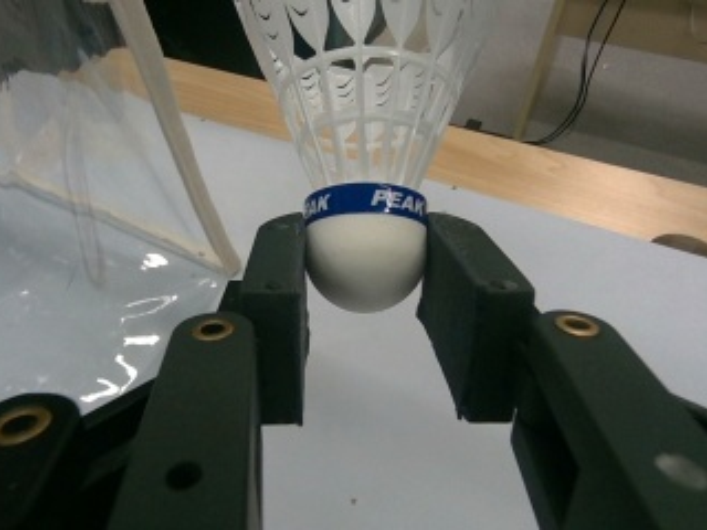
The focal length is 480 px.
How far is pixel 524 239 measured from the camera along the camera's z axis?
11.34 inches

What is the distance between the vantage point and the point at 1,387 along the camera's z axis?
21.8 cm

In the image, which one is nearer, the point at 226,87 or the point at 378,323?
the point at 378,323

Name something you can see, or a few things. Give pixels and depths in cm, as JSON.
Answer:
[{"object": "white shuttlecock", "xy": [365, 166], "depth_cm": 9.9}]

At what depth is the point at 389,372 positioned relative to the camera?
230mm

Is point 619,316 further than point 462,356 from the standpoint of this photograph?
Yes

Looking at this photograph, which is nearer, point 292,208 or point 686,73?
point 292,208

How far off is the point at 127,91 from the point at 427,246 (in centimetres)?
16.5

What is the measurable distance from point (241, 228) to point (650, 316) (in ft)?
0.752

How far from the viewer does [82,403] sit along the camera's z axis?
0.704ft

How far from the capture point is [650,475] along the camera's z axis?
0.161ft

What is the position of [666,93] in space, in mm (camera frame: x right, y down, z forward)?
(1107, -609, 1748)

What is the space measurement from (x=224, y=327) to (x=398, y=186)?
48mm

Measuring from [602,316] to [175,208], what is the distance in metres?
0.228

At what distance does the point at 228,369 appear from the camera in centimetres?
6.2

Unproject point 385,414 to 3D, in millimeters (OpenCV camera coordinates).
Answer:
(14, 67, 216)

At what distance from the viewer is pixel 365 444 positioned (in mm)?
207

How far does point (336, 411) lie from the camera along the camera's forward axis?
21.6 cm
